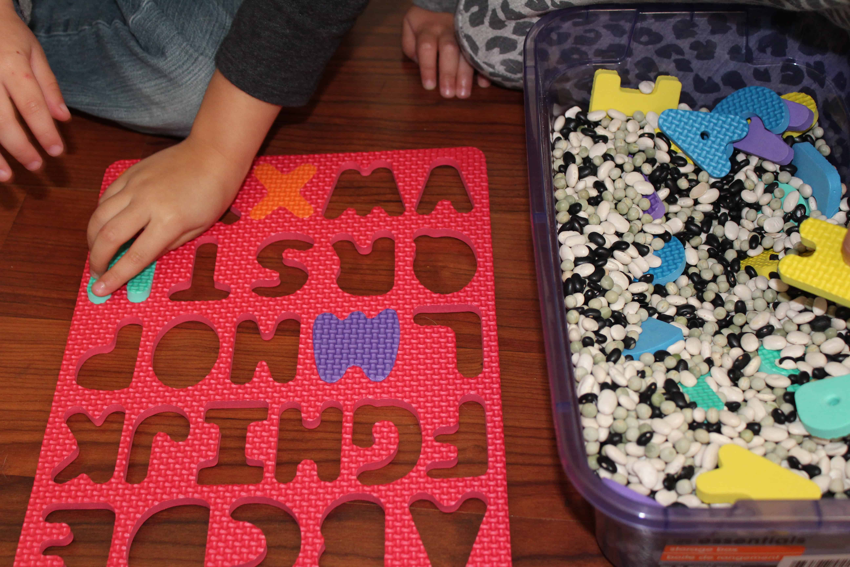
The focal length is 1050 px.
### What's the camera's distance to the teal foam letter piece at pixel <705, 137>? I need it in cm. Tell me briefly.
The depth is 60.0 cm.

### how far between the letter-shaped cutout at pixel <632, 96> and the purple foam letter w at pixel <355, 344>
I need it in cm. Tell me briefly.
It comes to 21.8 cm.

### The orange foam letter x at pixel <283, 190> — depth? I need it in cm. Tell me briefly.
Depth: 63.0 cm.

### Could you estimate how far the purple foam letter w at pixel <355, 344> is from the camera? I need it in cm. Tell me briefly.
57.4 cm, roughly.

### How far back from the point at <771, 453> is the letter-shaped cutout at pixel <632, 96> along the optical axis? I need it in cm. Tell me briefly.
Depth difference is 10.9 cm.

